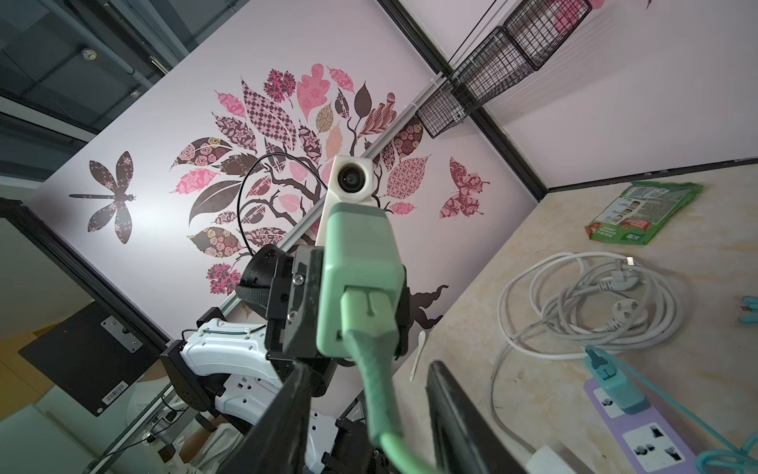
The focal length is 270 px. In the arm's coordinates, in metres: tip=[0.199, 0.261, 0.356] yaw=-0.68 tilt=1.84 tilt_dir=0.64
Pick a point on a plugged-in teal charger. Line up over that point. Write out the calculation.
Plugged-in teal charger: pixel (622, 390)
Where the gripper would land: (365, 376)
Error right in the picture: about 0.113 m
Error up in the picture: about 0.162 m (as if seen from straight overhead; perspective puts the point's pixel below the landing spot)
Picture right, in the arm's axes = (cos(yaw), sin(yaw)) = (cos(-0.68), sin(-0.68)) = (0.778, -0.629)
Picture up, in the arm's axes = (-sin(yaw), cos(yaw)) = (0.629, 0.778)
Move = error right * picture right + error up * picture up = 0.113 * (0.778, -0.629) + 0.162 * (0.629, 0.778) = (0.190, 0.055) m
New position = tip + move = (0.199, 0.261) + (0.190, 0.055) = (0.389, 0.316) m
Length of the move = sqrt(0.190^2 + 0.055^2) = 0.198 m
Already lined up (within 0.02 m)? 0.198 >= 0.02, so no
